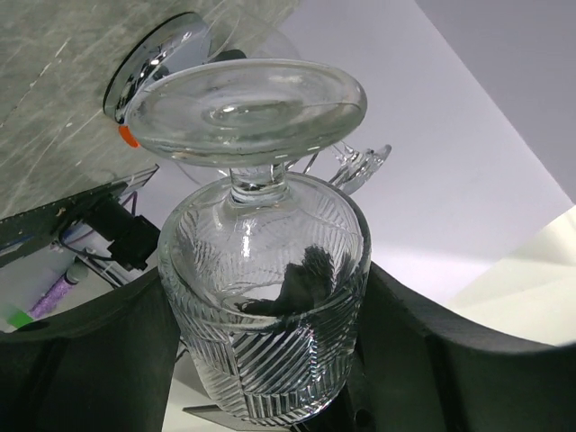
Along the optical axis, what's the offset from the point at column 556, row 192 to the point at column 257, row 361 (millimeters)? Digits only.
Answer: -845
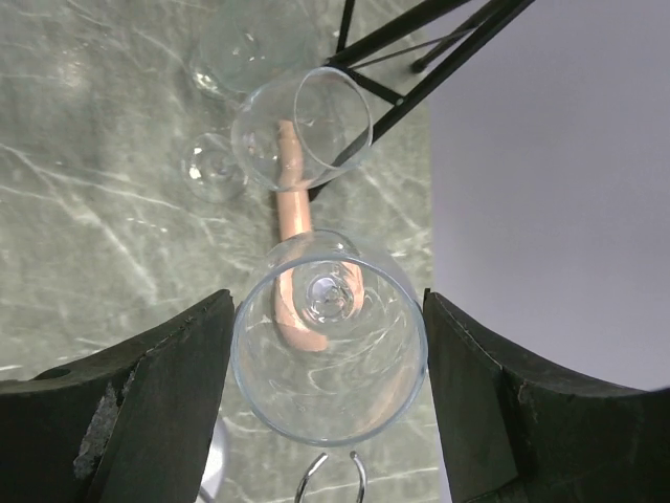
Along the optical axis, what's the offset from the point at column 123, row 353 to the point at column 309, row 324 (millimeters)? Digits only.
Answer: 71
